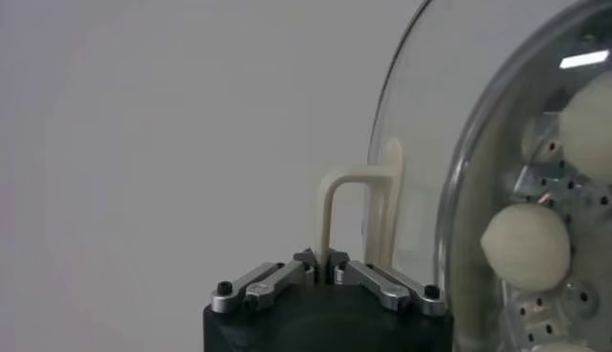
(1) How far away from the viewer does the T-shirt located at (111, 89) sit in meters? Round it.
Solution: I can't tell, because I don't see any T-shirt.
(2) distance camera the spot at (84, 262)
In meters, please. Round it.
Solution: 0.54 m.
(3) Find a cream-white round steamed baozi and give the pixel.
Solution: (525, 245)
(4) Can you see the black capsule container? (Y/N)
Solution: N
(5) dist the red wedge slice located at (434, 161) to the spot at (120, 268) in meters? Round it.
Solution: I don't see a red wedge slice.
